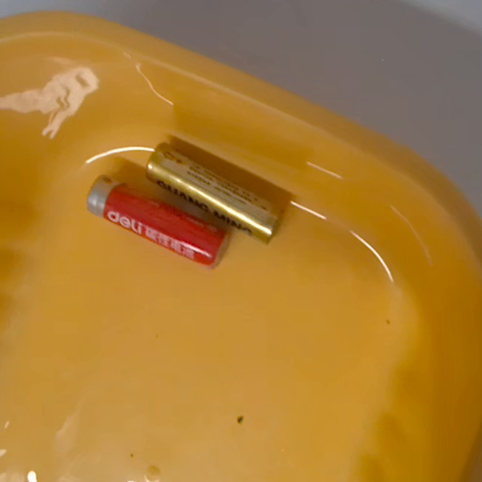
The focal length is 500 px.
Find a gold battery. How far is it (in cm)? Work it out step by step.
Position in the image: (174, 171)
Edge pixels: (149, 157), (275, 228)
Size in pixels = sqrt((275 - 149)^2 + (228 - 157)^2) = 145 px
Physical size: about 4.7 cm
Distance from the camera = focal length * physical size / size in pixels = 500 * 4.7 / 145 = 16.2 cm
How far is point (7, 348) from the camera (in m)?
0.180
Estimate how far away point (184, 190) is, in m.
0.166
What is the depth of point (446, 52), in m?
0.173
